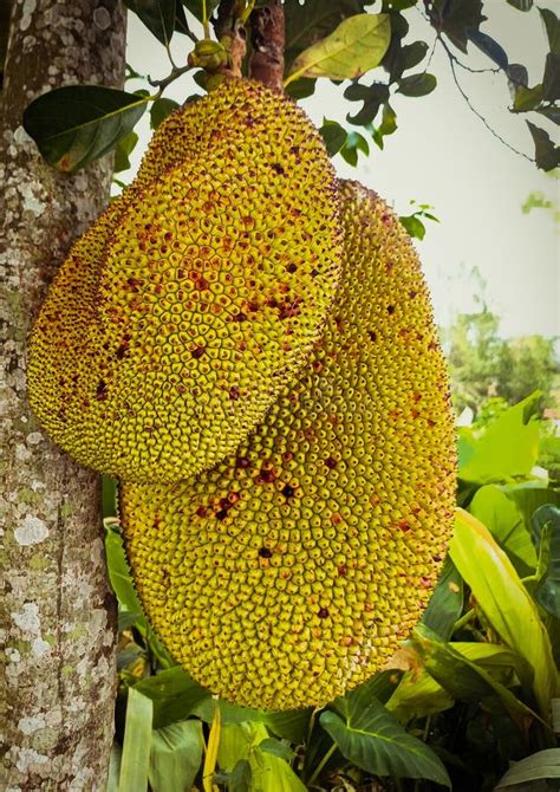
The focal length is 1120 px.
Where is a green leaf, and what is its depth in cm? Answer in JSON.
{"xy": [466, 677], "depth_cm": 139.3}
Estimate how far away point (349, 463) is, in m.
0.960
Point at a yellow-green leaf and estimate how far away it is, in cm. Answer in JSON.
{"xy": [345, 50], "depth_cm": 102.3}
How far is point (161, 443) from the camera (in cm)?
88.4
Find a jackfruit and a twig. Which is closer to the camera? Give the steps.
Jackfruit: pixel (314, 501), depth ≈ 94.3 cm
Twig: pixel (474, 109), depth ≈ 124.7 cm
Comparison: 94.3 < 124.7
Closer to the camera: jackfruit
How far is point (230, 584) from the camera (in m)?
0.934
